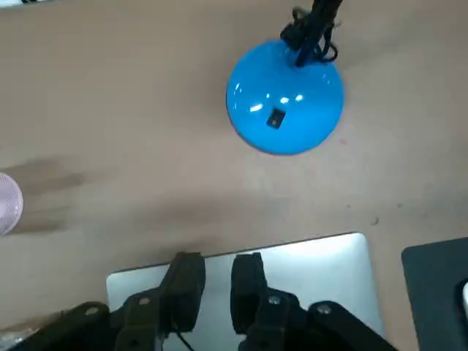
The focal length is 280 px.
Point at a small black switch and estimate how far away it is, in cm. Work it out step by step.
Pixel: (276, 119)
Edge pixels: (271, 126), (280, 110)
Size in pixels = sqrt((280 - 271)**2 + (126 - 110)**2) = 18 px
Physical size ~ 1.9 cm
Depth = focal length * physical size / size in pixels = 280 * 1.9 / 18 = 29.6 cm
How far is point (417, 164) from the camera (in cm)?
33.7
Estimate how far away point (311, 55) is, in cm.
29.8
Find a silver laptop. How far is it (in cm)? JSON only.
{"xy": [300, 270], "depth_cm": 32.6}
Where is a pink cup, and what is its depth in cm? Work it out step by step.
Pixel: (8, 204)
Edge pixels: (12, 178), (12, 229)
Size in pixels = 229 - 178 = 51 px
Physical size ~ 6.1 cm
Depth = focal length * physical size / size in pixels = 280 * 6.1 / 51 = 33.5 cm
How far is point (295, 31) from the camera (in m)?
0.282
